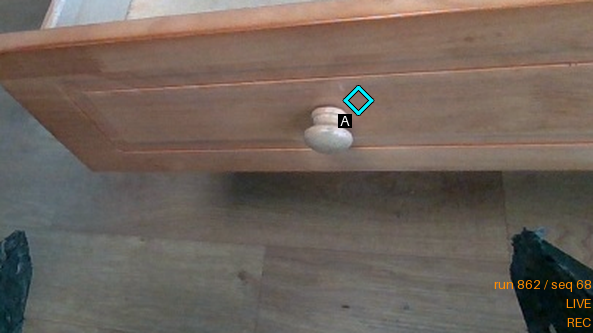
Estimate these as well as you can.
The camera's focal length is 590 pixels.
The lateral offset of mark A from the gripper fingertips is 6.5 cm to the right.
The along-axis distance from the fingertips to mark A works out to 18.4 cm.
